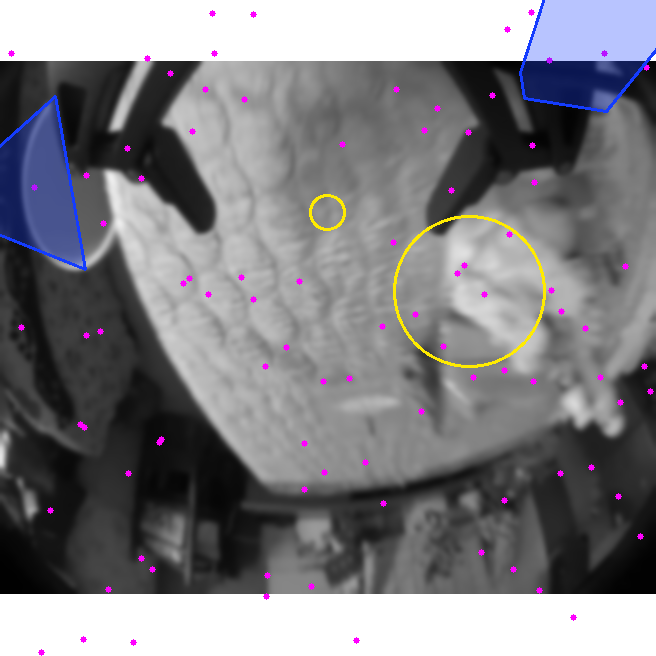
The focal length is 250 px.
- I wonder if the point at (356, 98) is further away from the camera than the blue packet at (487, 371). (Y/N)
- N
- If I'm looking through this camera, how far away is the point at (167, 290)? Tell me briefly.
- About 16 cm.
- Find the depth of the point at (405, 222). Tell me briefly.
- 14 cm from the camera.
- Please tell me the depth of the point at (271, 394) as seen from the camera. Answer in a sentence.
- Its depth is about 23 cm.
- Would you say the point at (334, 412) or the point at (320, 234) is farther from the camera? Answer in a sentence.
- The point at (334, 412) is the farther one.
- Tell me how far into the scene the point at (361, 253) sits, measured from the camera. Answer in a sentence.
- That's 15 cm.
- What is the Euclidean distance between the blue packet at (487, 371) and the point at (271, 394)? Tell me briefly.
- ~19 cm
